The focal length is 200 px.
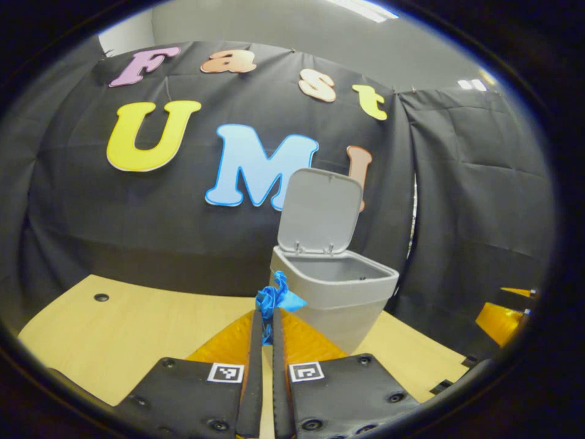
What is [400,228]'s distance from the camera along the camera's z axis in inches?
37.72

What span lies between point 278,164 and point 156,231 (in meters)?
0.520

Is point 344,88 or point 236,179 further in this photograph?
point 344,88

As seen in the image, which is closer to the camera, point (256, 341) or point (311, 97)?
point (256, 341)

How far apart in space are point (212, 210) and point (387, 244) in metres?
0.865

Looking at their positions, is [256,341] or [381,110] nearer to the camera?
[256,341]

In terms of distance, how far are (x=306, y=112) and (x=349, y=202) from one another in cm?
52.2

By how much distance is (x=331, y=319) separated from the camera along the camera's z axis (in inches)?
11.24

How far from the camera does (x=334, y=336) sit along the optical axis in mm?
303

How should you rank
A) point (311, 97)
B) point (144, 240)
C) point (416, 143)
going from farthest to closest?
point (416, 143) → point (311, 97) → point (144, 240)

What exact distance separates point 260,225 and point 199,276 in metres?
0.313

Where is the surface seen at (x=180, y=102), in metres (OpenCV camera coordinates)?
(-0.393, -0.513, 0.517)

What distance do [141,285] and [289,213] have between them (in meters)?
0.654

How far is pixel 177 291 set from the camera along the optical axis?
1.979ft

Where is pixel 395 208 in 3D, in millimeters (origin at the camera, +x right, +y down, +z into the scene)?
(556, -71, 941)

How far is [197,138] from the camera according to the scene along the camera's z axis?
1.899 feet

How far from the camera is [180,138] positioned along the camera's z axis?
542 mm

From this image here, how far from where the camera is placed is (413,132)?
0.972 meters

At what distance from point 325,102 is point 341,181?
579 millimetres

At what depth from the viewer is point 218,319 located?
49.1 cm

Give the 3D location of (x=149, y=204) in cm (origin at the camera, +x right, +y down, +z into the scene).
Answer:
(-48.1, -6.3, 53.2)

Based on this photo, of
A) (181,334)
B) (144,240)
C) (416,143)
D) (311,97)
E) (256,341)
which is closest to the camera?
(256,341)

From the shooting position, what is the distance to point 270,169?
68.3 centimetres
